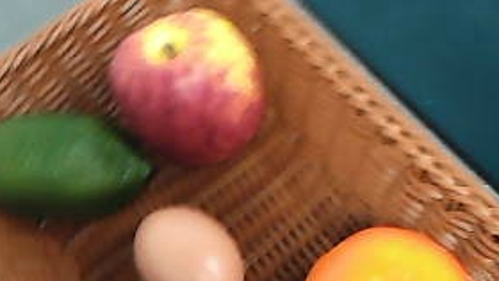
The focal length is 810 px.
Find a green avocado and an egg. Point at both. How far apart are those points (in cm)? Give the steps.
Green avocado: at (40, 164), depth ≈ 38.3 cm
Egg: at (186, 256), depth ≈ 36.5 cm
Difference across the image ≈ 8.3 cm
Depth difference = 38.3 - 36.5 = 1.8 cm
Total distance = sqrt(difference across the image^2 + depth difference^2) = sqrt(8.3^2 + 1.8^2) = 8.5 cm
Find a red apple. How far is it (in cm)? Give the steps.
Pixel: (186, 84)
Opposite edges: (164, 18), (214, 163)
Size in pixels = sqrt((214 - 164)^2 + (163 - 18)^2) = 153 px
Actual size ≈ 7.5 cm
Distance = focal length * actual size / size in pixels = 810 * 7.5 / 153 = 39.7 cm
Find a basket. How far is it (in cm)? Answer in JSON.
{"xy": [341, 160], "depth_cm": 40.5}
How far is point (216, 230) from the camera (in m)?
0.378
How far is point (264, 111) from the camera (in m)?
0.417
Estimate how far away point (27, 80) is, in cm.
42.2
